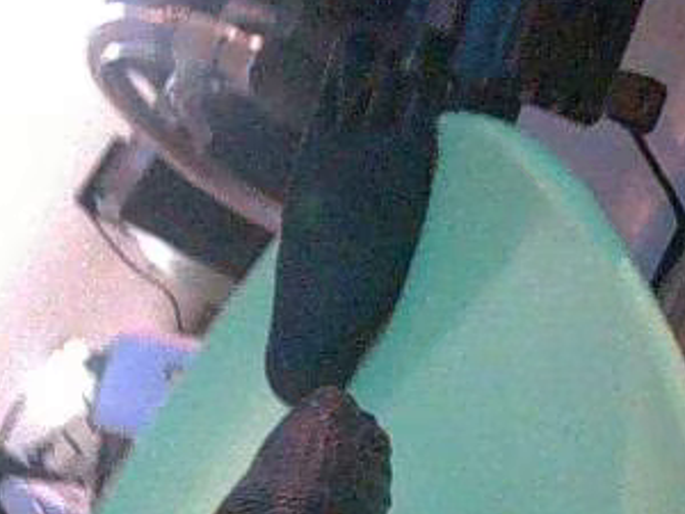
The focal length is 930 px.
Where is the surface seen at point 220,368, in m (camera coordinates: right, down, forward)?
(-0.030, 0.028, 0.235)

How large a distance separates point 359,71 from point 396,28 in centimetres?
1.1

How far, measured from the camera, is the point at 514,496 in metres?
0.122

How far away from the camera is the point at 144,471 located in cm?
24.6

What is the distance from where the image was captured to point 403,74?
0.179 meters

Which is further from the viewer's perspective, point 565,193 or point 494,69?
point 494,69

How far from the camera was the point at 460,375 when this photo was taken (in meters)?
0.150

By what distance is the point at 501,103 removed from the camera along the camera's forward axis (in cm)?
18.0

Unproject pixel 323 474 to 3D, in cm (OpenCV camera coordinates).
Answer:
(-0.2, 2.0, 8.5)

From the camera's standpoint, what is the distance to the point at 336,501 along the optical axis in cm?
8.2

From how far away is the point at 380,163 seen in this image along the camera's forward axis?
179 mm

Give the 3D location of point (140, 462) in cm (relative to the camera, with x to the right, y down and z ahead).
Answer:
(-5.3, 5.5, 24.8)

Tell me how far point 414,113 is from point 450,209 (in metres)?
0.024

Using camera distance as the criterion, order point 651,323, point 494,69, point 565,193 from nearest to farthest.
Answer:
1. point 651,323
2. point 565,193
3. point 494,69

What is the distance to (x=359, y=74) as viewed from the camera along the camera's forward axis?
18.5cm

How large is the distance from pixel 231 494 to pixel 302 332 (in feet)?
0.358

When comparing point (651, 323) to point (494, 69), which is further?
point (494, 69)

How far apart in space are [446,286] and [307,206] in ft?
0.129

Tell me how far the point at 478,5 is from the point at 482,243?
0.049m

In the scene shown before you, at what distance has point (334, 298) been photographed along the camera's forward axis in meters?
0.185

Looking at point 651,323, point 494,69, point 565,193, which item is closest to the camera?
point 651,323

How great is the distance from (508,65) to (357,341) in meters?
0.060
